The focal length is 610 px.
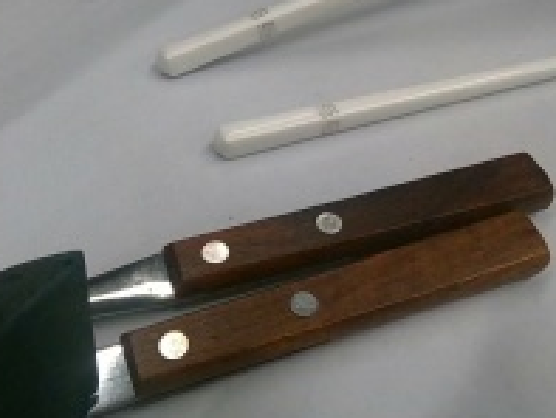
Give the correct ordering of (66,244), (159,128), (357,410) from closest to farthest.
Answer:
(357,410) < (66,244) < (159,128)

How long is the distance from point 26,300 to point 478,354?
10.0cm

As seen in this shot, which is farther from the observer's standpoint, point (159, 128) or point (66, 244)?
point (159, 128)

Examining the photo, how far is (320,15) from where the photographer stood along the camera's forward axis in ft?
0.666

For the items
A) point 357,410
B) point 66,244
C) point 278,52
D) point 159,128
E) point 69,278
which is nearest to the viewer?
point 69,278

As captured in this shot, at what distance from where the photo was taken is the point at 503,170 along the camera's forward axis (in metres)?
0.157

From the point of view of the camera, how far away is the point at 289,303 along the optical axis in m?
0.130

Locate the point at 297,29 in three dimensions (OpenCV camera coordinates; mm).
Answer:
(7, -58, 202)

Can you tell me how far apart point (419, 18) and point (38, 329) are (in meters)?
0.175

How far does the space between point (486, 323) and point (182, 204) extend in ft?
0.263

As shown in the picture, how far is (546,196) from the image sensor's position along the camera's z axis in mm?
155

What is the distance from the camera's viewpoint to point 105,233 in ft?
0.495

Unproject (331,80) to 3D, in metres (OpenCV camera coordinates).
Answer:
(0.017, -0.039, 0.189)

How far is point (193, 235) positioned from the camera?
152mm

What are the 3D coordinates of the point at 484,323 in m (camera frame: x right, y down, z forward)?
(0.049, 0.027, 0.141)

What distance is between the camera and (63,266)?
8.4 centimetres

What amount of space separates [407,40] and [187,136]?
83mm

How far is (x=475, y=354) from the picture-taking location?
137mm

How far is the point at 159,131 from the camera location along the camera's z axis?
17.1cm

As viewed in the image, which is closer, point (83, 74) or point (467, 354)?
point (467, 354)

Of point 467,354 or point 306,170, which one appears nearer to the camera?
point 467,354

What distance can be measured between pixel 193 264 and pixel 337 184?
0.049 meters

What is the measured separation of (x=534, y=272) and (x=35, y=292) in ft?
0.373
